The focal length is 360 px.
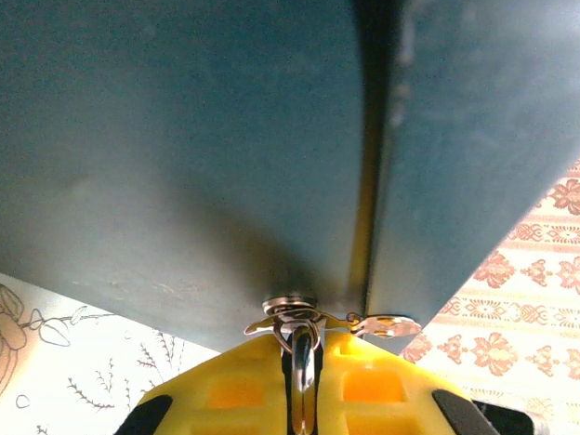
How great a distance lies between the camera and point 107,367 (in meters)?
0.11

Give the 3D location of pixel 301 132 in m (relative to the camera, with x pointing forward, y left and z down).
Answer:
(0.040, -0.001, -0.009)

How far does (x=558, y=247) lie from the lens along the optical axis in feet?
2.01

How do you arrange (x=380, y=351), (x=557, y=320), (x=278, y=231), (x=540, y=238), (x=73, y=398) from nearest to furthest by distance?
(x=278, y=231) < (x=380, y=351) < (x=73, y=398) < (x=557, y=320) < (x=540, y=238)

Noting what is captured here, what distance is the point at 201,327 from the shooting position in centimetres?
11.0

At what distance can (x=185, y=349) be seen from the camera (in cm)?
16.3

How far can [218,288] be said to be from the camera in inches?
3.16

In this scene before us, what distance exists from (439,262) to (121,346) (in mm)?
106

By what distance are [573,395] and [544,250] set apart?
0.23 metres

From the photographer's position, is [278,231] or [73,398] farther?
[73,398]

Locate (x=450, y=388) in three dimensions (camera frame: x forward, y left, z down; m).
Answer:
(0.064, -0.029, 0.031)

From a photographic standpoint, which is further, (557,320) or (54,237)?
(557,320)

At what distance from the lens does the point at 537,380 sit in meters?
0.56

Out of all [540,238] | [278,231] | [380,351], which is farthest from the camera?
[540,238]

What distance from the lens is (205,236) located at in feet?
0.20

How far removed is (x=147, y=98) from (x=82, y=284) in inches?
2.68

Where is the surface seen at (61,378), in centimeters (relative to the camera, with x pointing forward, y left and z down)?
(9.6, 6.1, 4.3)

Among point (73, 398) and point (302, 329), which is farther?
point (73, 398)

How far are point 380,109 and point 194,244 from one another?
0.133 feet

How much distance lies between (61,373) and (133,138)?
86 mm

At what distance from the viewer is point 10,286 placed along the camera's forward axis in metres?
0.08

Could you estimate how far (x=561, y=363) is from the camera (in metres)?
0.56
